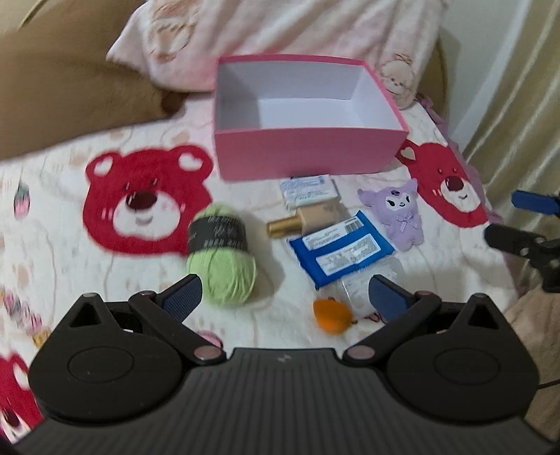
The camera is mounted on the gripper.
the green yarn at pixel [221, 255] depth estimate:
26.3 centimetres
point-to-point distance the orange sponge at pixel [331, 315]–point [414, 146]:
38.7 centimetres
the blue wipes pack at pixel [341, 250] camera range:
34.1 centimetres
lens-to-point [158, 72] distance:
38.4 centimetres
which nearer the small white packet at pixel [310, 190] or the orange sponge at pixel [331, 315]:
the orange sponge
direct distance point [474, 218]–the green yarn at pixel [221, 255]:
45.6 centimetres
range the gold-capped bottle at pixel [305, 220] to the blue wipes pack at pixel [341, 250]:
6.3 centimetres
